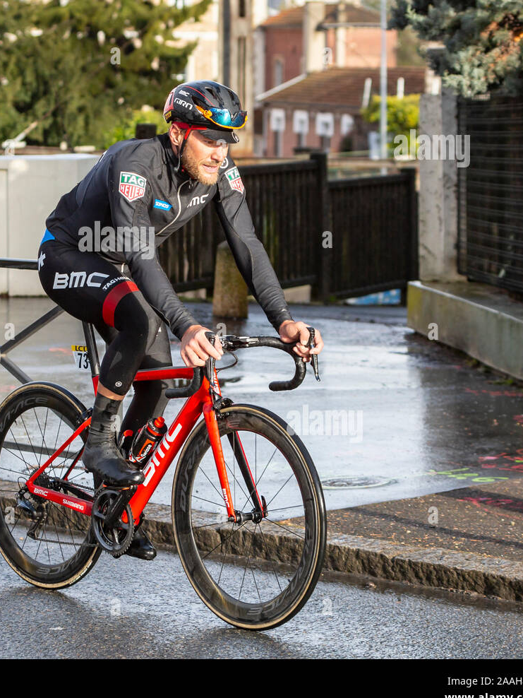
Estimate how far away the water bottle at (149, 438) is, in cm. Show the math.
Endpoints: (161, 416), (132, 462)
Physical size ≈ 19.6 cm
Size in pixels = √((161 − 132)² + (462 − 416)²) = 54 px
Focal length ≈ 1450 px
Distance from the camera = focal length × physical size / size in pixels = 1450 × 19.6 / 54 = 526.3 cm
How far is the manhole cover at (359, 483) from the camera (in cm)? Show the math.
Endpoints: (322, 483), (397, 481)
Physical size ≈ 35.8 cm
Size in pixels = √((397 − 322)² + (483 − 481)²) = 75 px
Distance from the camera = focal length × physical size / size in pixels = 1450 × 35.8 / 75 = 692.1 cm
